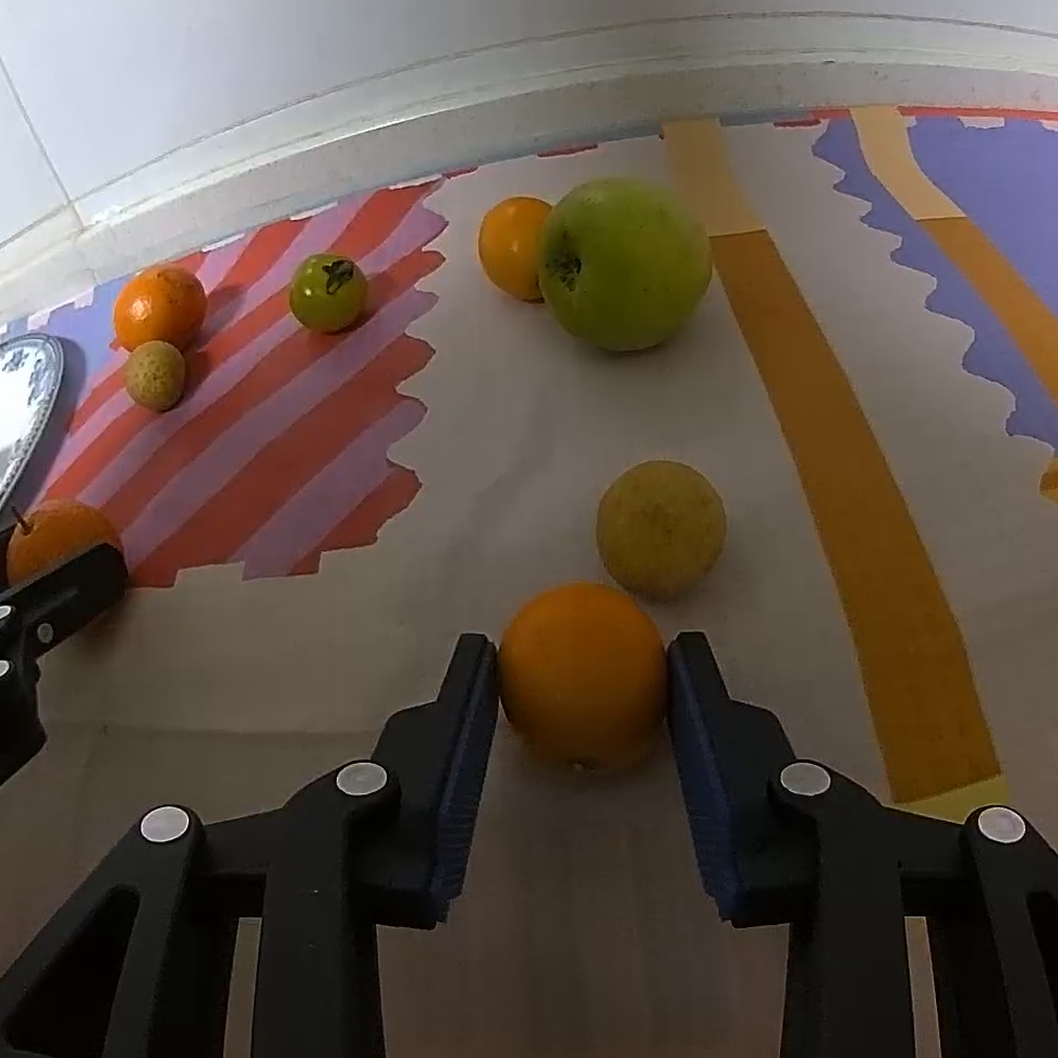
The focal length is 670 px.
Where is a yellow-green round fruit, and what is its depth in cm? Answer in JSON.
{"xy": [659, 527], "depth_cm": 13.0}
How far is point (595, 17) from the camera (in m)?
0.232
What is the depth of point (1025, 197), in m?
0.218
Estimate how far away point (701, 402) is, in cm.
17.5
